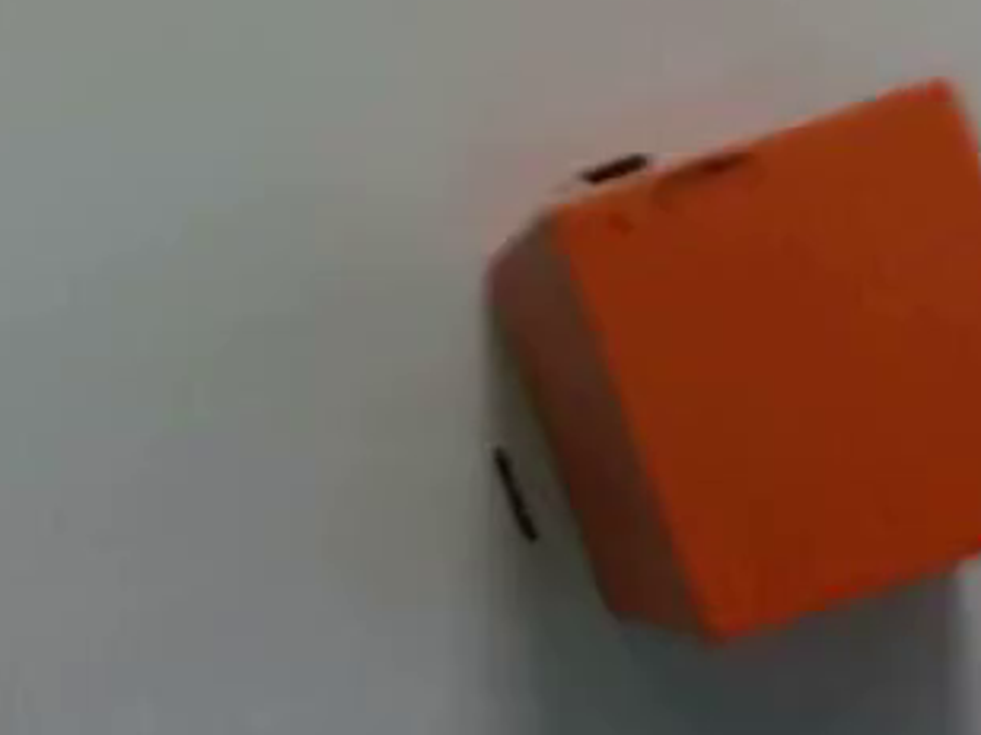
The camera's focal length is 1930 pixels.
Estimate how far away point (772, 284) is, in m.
0.221
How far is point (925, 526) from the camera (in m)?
0.216
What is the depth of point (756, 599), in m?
0.216
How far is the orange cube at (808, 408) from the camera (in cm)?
21.8
